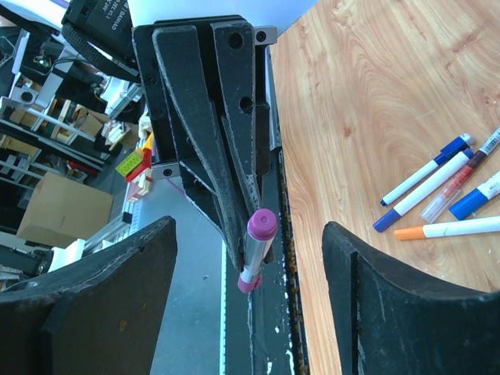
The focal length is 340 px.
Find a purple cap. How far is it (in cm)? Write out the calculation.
Location: (262, 224)
Edge pixels: (262, 208), (262, 240)
Size in the image = 240 − 208 = 32 px
True size ≈ 1.1 cm
Distance = focal length × true size / size in the image = 340 × 1.1 / 32 = 11.7 cm
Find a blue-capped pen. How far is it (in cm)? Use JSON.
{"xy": [464, 141], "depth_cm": 33.0}
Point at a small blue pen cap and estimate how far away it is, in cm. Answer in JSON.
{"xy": [473, 201], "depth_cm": 30.1}
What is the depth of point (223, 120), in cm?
17.6
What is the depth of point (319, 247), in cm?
42.3
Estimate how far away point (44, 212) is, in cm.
321.5
